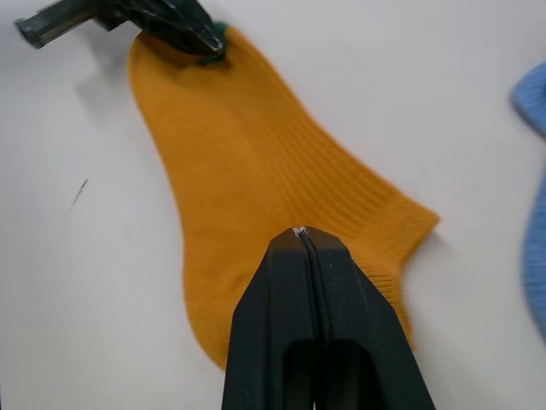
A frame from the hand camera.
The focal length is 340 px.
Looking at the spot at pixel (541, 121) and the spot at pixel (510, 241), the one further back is the spot at pixel (541, 121).
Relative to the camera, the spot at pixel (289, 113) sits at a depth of 16.8 centimetres.
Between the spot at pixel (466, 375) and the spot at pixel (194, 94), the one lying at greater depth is the spot at pixel (194, 94).
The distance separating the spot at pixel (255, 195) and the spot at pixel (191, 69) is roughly 10.2 centimetres.
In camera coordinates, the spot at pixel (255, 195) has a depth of 13.9 centimetres.
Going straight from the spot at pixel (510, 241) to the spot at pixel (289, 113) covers 11.2 centimetres.
